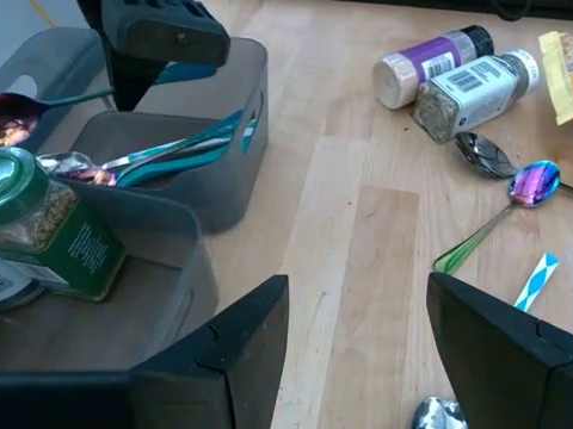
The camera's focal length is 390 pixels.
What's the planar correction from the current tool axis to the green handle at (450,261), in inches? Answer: right 3.3; down 2.7
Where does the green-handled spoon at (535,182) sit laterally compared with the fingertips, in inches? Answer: right 6.2
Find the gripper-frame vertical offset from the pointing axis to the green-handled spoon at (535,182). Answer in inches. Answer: down 0.8
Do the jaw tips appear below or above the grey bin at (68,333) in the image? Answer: Above.
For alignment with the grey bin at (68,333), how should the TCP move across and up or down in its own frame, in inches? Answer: left 7.1; down 4.1
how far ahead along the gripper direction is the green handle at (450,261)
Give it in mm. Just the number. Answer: 156
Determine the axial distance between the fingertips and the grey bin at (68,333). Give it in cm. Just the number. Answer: 11.9
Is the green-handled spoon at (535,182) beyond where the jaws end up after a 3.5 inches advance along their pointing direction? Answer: Yes.
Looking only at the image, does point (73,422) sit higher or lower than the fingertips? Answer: Lower.
